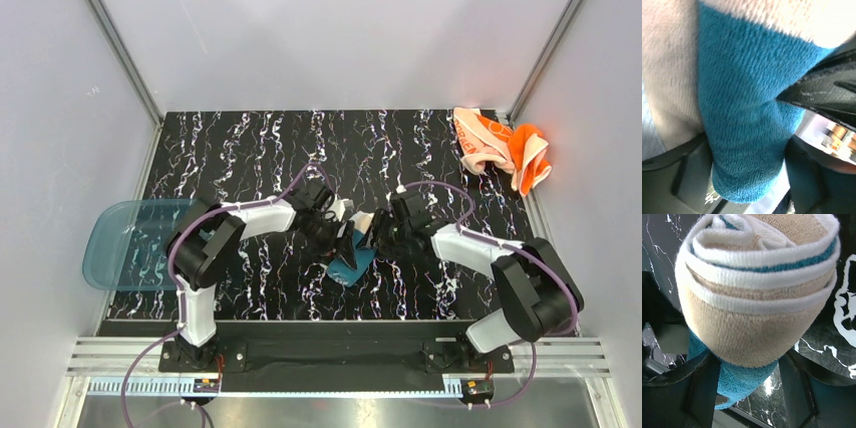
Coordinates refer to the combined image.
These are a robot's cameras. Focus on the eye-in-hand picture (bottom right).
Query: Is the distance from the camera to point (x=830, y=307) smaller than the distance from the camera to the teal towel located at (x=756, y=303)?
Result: Nope
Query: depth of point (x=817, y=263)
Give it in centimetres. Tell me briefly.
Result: In camera coordinates, point (x=817, y=263) has a depth of 7.0 cm.
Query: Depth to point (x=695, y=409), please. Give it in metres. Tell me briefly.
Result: Measured from the camera, point (x=695, y=409) is 0.079 m away.
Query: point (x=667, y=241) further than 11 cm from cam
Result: Yep
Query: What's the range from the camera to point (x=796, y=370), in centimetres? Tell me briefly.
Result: The estimated depth of point (x=796, y=370) from the camera is 8.8 cm.
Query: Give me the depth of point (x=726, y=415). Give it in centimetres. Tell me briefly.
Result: From where the picture was taken, point (x=726, y=415) is about 33.2 cm away.
